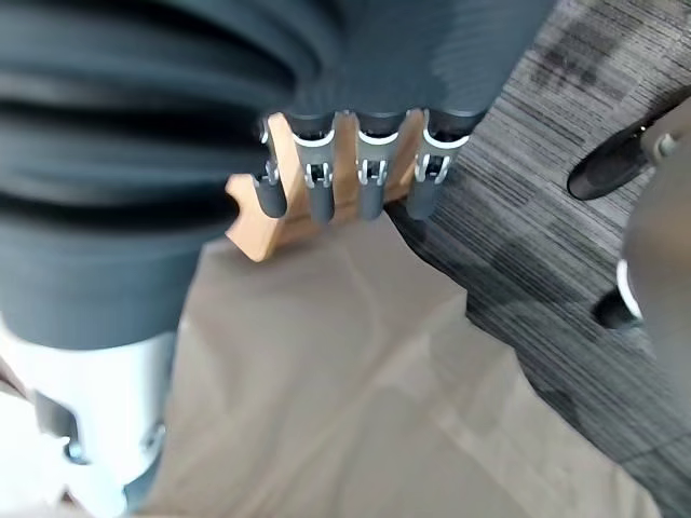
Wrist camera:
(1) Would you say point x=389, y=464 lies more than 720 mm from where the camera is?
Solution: No.
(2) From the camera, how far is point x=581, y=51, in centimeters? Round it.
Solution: 51 cm.
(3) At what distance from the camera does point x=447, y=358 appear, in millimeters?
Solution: 471 mm.
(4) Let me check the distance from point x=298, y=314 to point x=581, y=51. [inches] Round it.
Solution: 23 in.
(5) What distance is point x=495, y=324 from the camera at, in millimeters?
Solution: 675 mm.
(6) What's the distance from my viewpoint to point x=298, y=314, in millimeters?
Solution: 413 mm.
